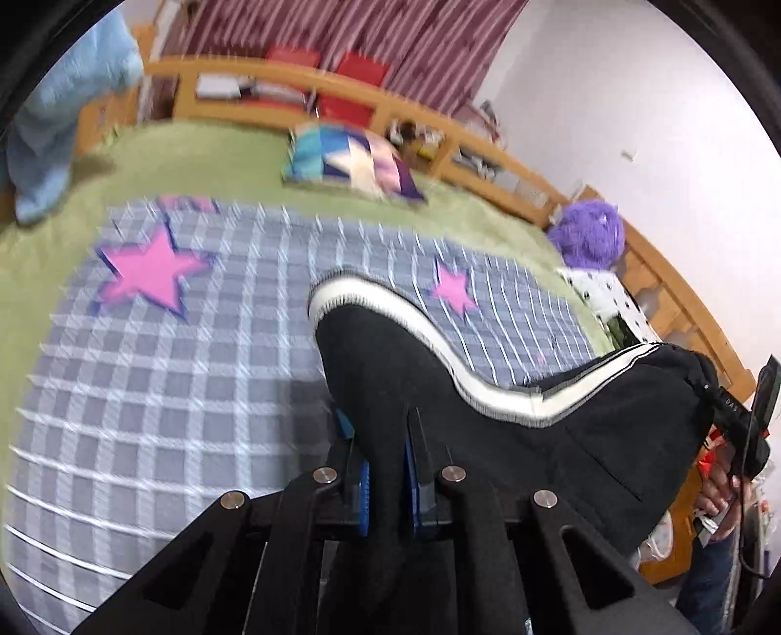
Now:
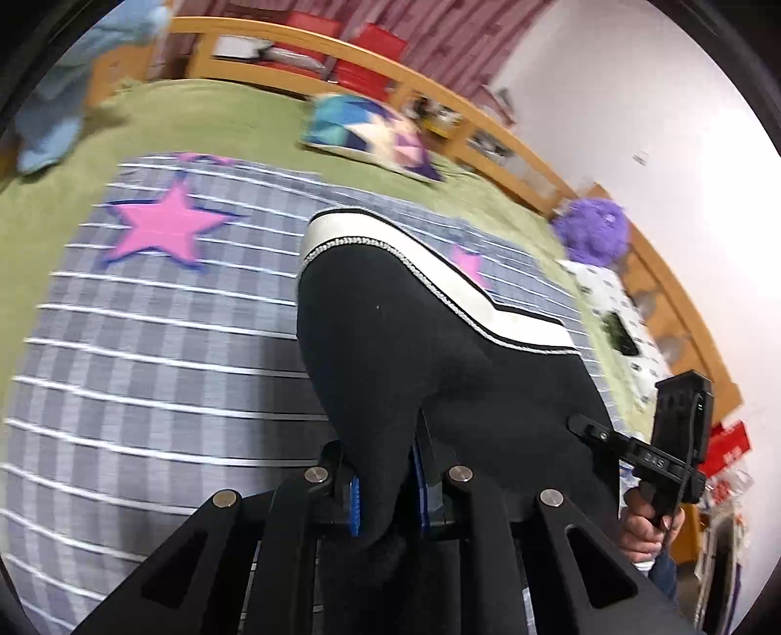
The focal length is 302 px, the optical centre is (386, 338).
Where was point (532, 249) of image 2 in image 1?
[527, 261]
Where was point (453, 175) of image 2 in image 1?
[440, 196]
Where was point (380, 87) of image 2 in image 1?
[363, 114]
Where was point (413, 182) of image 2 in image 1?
[399, 209]
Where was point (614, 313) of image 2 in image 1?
[617, 316]
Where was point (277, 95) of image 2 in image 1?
[259, 130]
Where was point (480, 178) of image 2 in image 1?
[468, 195]
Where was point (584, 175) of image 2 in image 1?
[573, 179]
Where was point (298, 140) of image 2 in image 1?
[280, 175]
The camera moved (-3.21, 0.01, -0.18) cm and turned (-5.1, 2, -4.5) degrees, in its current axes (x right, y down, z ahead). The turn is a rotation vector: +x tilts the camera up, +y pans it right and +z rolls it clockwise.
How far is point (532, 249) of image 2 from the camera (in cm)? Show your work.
In image 1: (527, 261)
Lens distortion: too large to triangulate
Depth ≈ 89.4 cm
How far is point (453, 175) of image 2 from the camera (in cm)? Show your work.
In image 1: (440, 196)
Lens distortion: too large to triangulate
Depth ≈ 87.3 cm
